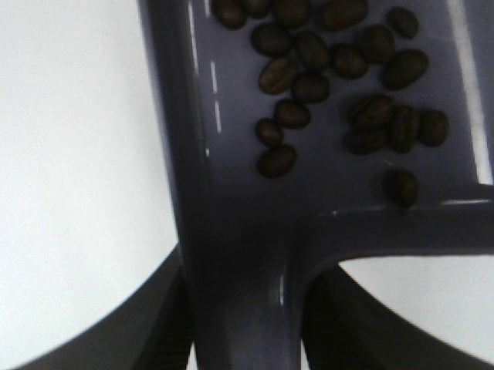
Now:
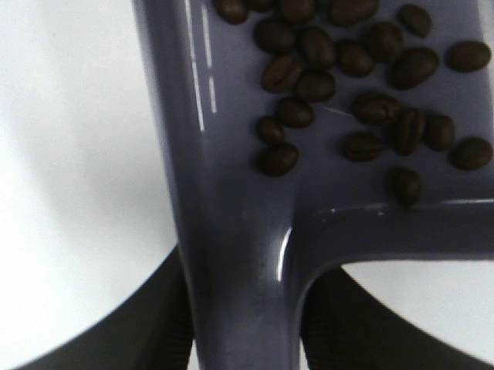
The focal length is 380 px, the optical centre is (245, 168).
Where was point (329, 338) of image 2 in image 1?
on the gripper
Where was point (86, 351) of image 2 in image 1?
on the gripper
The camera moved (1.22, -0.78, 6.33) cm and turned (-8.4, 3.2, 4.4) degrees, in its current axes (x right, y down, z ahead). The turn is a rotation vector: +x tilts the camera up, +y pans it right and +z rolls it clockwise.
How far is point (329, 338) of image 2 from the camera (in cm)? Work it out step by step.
Match in image 1: it moves with the camera, so can't triangulate
Estimated depth ~ 8.5 cm
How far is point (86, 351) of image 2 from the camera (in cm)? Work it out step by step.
Match in image 1: it moves with the camera, so can't triangulate
Estimated depth ~ 6.4 cm
